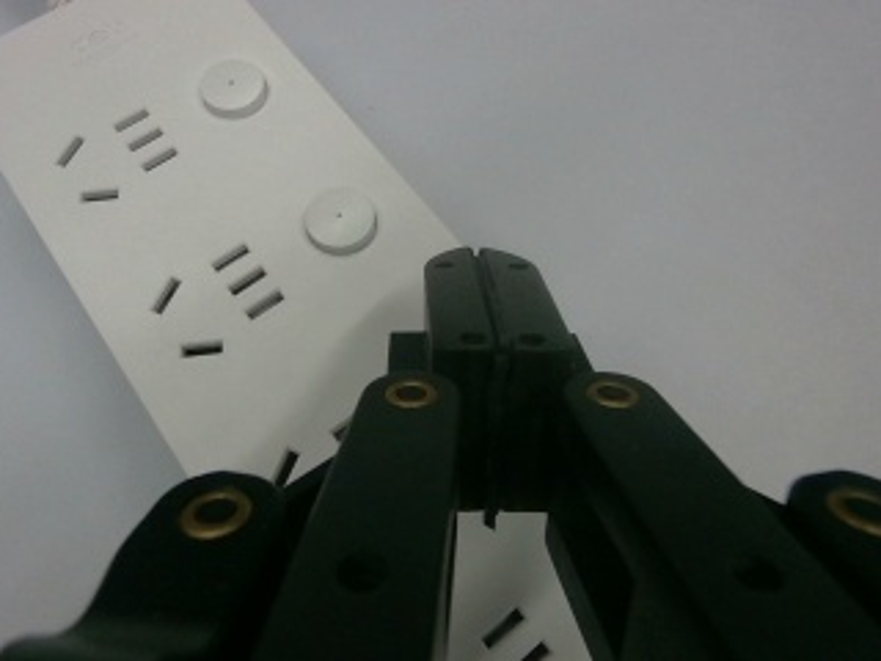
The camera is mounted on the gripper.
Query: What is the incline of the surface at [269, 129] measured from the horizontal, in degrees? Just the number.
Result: 1
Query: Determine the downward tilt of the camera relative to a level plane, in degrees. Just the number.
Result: 69
